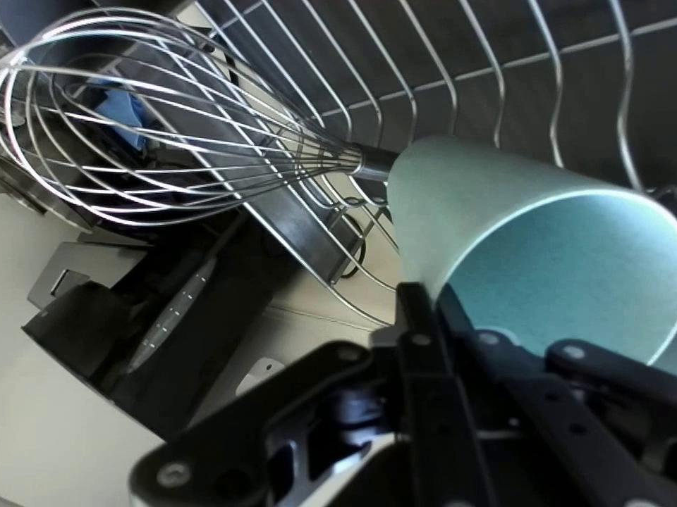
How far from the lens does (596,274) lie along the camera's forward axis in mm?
198

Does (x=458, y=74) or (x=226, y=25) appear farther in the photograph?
(x=226, y=25)

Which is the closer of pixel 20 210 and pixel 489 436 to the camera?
pixel 489 436

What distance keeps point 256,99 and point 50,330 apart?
14.29 inches

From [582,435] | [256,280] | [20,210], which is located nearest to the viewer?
[582,435]

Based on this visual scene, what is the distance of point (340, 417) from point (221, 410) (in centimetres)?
3.3

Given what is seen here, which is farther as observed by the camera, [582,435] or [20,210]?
[20,210]

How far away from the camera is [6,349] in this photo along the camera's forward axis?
1357mm

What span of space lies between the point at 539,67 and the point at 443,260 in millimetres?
148

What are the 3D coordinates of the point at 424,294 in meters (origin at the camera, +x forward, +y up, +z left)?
(0.155, -0.012, -0.026)

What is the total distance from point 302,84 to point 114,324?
1.197ft

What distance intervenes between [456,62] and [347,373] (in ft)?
0.721

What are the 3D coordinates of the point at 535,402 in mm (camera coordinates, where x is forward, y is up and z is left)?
(96, -27, -36)

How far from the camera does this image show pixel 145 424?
1.870ft

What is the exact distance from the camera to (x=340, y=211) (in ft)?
1.511

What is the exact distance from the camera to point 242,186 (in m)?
0.406

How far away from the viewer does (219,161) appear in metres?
0.394

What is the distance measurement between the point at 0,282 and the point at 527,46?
4.778 ft

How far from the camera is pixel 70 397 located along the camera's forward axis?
1155 mm

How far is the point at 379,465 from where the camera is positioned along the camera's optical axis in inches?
3.50

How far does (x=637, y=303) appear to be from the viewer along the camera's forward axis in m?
0.183

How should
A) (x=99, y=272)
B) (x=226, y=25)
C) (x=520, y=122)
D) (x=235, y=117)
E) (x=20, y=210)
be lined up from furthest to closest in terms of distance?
(x=20, y=210)
(x=99, y=272)
(x=235, y=117)
(x=226, y=25)
(x=520, y=122)

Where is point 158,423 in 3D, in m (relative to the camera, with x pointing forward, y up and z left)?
(0.583, -0.193, 0.204)
